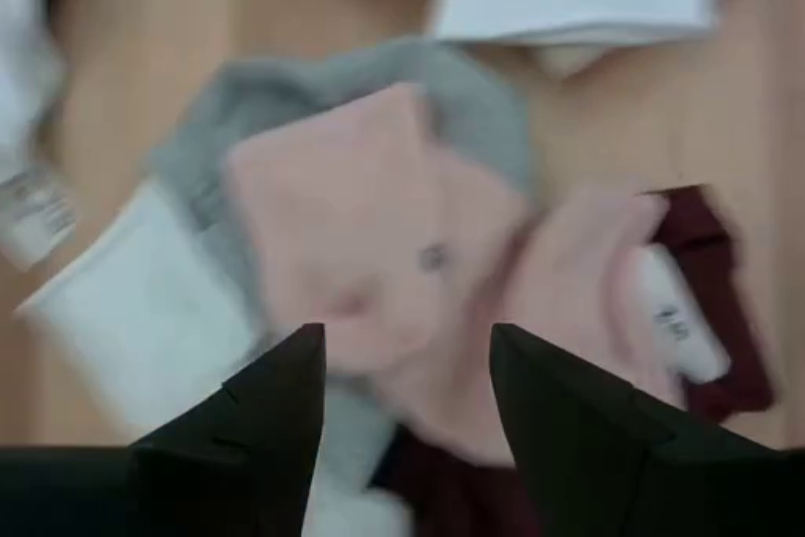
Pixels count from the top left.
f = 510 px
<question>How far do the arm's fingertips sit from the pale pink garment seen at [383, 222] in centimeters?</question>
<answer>Roughly 6.0 cm</answer>
